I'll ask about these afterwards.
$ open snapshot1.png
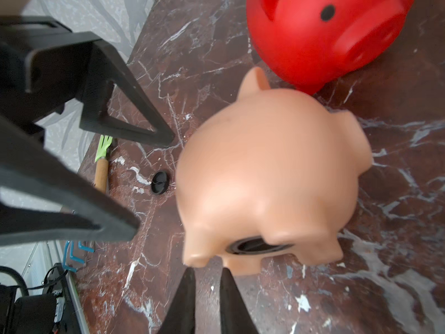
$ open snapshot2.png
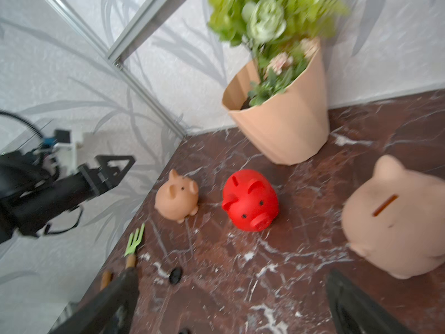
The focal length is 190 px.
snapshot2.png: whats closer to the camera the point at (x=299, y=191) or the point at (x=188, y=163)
the point at (x=299, y=191)
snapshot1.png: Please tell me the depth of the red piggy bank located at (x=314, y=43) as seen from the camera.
5.1 inches
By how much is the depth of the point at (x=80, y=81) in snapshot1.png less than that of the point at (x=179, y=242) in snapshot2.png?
15.0 inches
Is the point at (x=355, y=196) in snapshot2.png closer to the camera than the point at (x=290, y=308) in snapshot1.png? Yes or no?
no
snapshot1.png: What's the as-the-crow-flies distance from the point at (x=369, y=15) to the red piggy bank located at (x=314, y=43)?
1.1 inches
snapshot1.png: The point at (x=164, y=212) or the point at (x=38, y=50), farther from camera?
the point at (x=164, y=212)
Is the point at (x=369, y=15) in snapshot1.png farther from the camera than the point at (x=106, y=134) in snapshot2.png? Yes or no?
no
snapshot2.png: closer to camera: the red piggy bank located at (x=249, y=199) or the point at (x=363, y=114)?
the red piggy bank located at (x=249, y=199)
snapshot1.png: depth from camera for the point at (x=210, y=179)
3.6 inches
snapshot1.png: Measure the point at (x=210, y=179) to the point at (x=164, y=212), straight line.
7.4 inches
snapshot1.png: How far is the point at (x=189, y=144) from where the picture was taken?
4.4 inches
